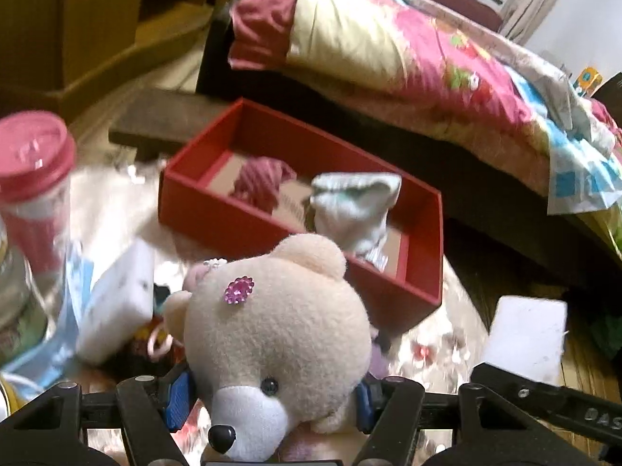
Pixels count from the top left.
- object width the small beige plush @ [279, 357] (cm): 6
- the red box @ [237, 230] depth (cm): 32
- far object the small beige plush @ [279, 357] vs the white sponge block @ [120, 305]: white sponge block
